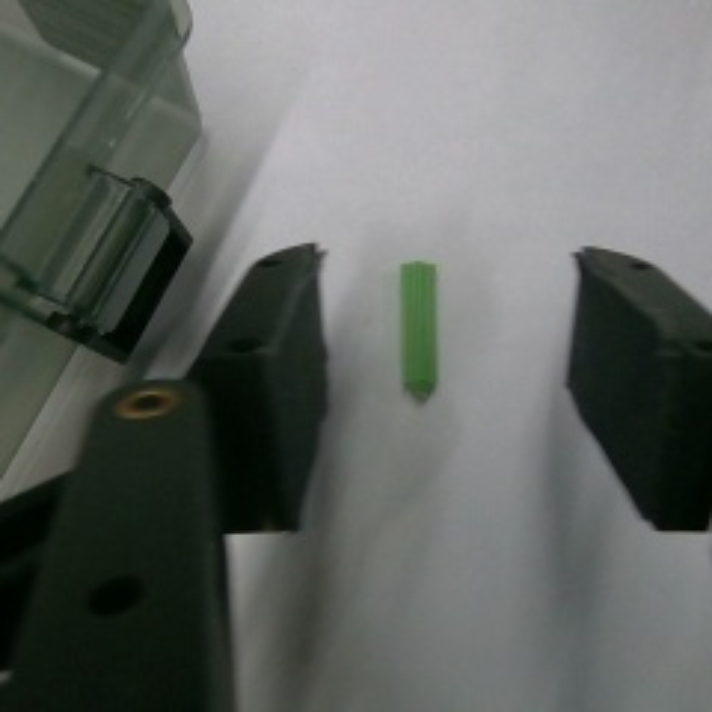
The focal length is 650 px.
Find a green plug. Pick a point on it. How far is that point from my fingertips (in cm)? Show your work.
Where the fingertips would meet: at (440, 328), depth ≈ 10.8 cm
Green plug: at (419, 327), depth ≈ 12.5 cm
Ahead = object depth − fingertip depth = 12.5 − 10.8 = 1.7 cm
Right of the fingertips ≈ -0.3 cm
Down from the fingertips ≈ -0.1 cm
Distance = √(ahead² + right² + down²) = √(1.7² + (-0.3)² + (-0.1)²) = 1.7 cm
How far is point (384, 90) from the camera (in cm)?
13.8
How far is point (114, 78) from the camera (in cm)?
8.8
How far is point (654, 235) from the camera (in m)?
0.14
